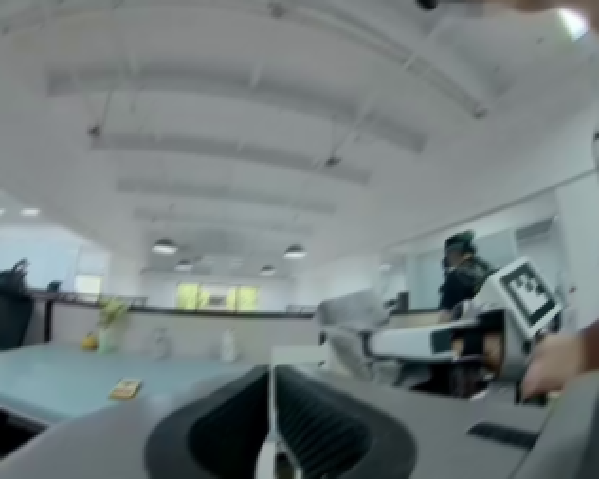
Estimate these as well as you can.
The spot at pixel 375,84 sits 2.48 metres from the camera.
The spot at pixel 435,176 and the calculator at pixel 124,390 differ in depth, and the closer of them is the calculator at pixel 124,390.
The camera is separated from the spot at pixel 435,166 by 3.36 metres.
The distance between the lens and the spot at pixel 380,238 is 4.43 metres.
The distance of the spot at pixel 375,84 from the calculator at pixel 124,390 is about 3.53 metres.
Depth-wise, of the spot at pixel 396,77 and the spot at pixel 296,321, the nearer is the spot at pixel 296,321.
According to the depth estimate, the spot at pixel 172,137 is 3.21 metres from the camera.
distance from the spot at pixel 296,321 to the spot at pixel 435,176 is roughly 3.39 metres
